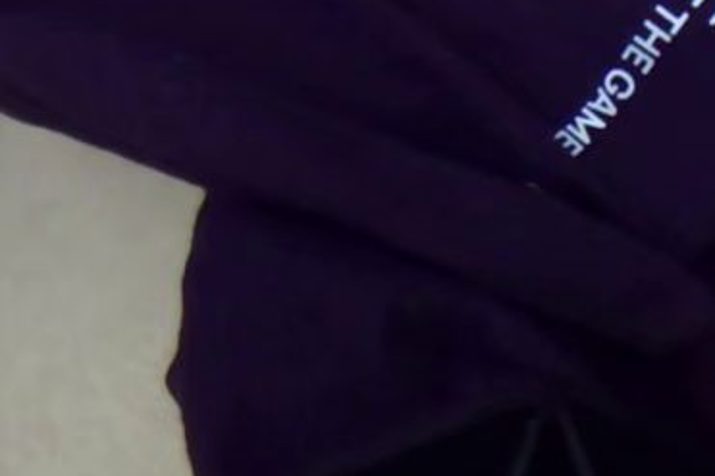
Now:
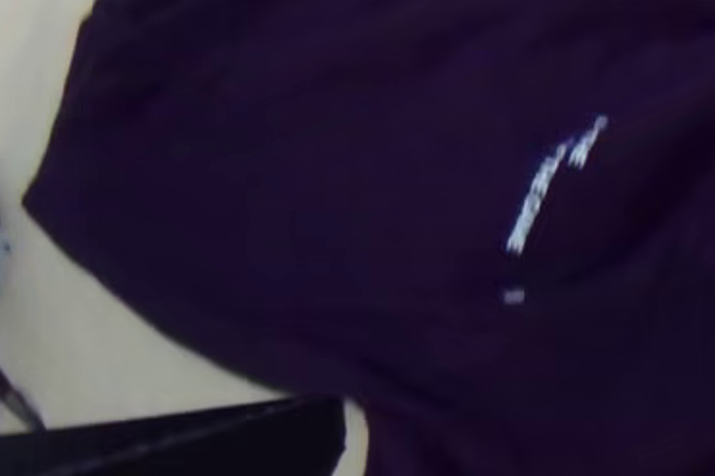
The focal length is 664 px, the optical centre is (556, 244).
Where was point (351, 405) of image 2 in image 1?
out of view
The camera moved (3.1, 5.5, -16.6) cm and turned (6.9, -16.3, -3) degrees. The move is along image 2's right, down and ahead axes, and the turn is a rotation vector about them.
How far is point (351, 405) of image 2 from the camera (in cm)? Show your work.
Match in image 1: out of view, so can't triangulate
Depth by eye ≈ 32.3 cm
